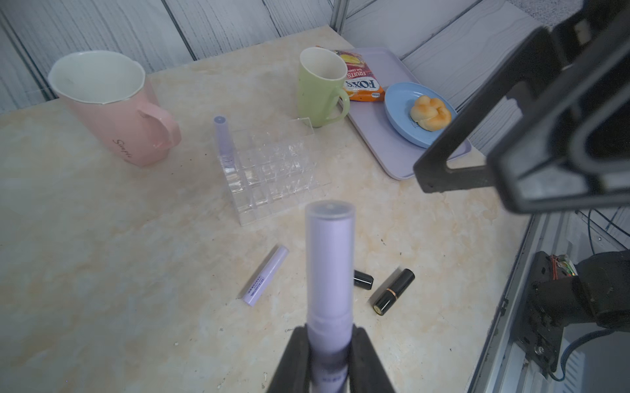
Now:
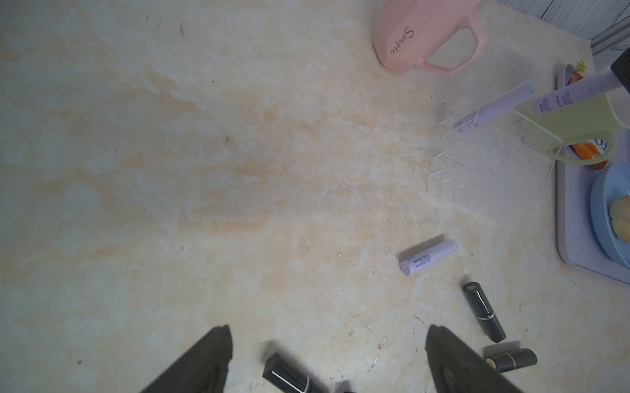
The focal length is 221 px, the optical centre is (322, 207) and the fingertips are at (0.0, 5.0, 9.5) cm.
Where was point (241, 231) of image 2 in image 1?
out of view
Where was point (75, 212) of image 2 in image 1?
out of view
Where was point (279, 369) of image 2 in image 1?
out of view
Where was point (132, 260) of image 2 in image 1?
out of view
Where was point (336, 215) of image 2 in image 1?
[155, 314]
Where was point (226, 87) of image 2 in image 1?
out of view
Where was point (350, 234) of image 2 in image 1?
[178, 318]
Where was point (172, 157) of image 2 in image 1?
out of view
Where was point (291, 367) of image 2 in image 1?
out of view
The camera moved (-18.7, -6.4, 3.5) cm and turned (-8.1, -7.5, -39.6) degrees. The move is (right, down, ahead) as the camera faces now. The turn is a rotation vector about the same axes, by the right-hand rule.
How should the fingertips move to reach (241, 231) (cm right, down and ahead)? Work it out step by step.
Match in image 1: out of view, so can't triangulate
Depth: about 20.5 cm
Right of the camera = (x - centre x) * depth / focal length = (241 - 322) * 20.5 / 221 = -7.5 cm
Down from the camera = (y - centre y) * depth / focal length = (231 - 207) * 20.5 / 221 = 2.2 cm
Offset = (right, down, depth) - fingertips = (-7.5, 2.2, 20.5) - (0.0, 5.0, 9.5) = (-7.5, -2.8, 11.0) cm
Between the fingers? no
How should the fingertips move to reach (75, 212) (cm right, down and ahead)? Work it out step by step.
Match in image 1: out of view, so can't triangulate
Depth: about 16.6 cm
Right of the camera = (x - centre x) * depth / focal length = (75 - 322) * 16.6 / 221 = -18.6 cm
Down from the camera = (y - centre y) * depth / focal length = (212 - 207) * 16.6 / 221 = 0.4 cm
Offset = (right, down, depth) - fingertips = (-18.6, 0.4, 16.6) - (0.0, 5.0, 9.5) = (-18.6, -4.6, 7.1) cm
Between the fingers? no
